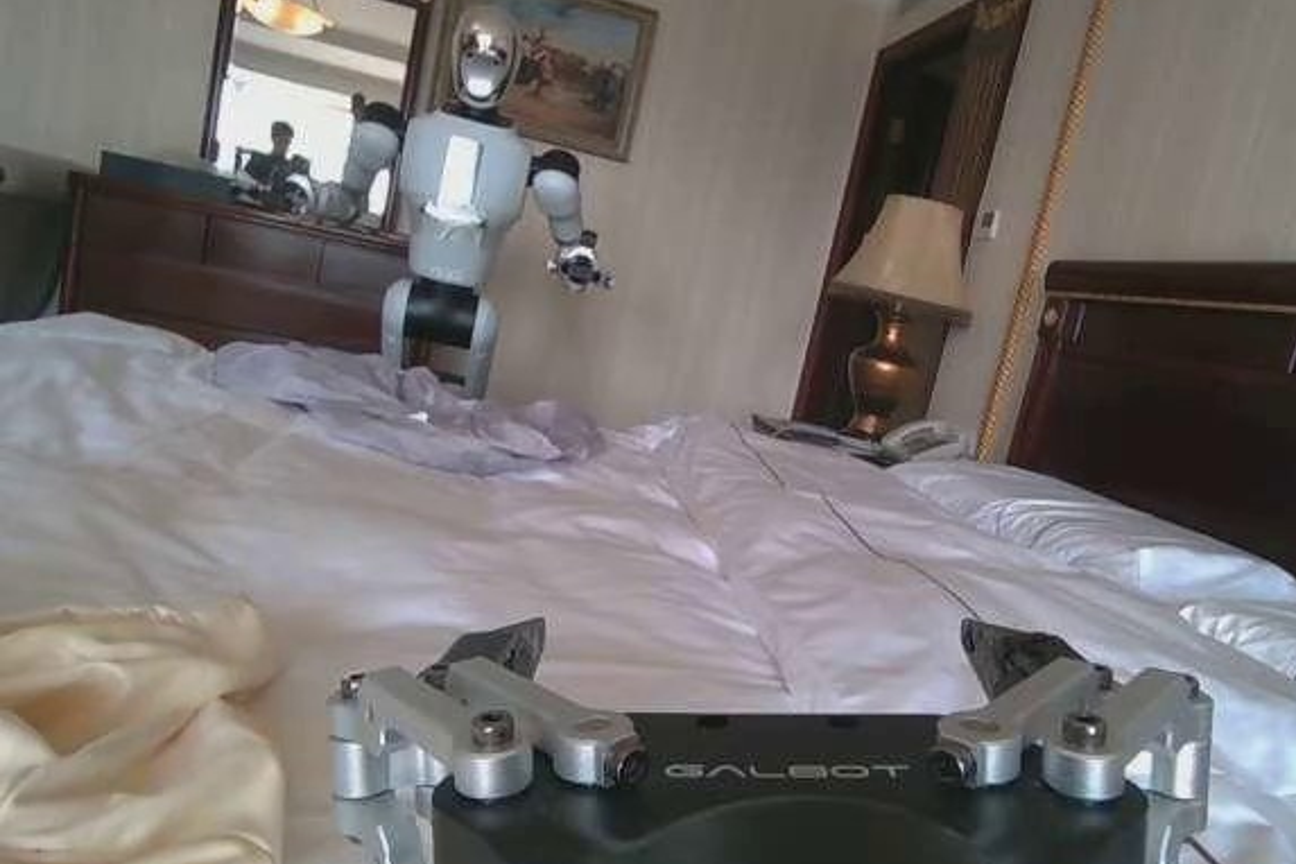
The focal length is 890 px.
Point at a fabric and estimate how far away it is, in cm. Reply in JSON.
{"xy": [390, 410], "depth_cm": 128.3}
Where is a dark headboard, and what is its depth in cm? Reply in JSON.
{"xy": [1258, 405], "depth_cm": 159.7}
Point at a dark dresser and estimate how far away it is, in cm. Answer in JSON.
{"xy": [209, 270], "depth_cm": 295.0}
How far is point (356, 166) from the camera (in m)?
2.074
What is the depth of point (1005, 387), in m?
2.454
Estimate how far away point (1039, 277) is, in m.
2.399
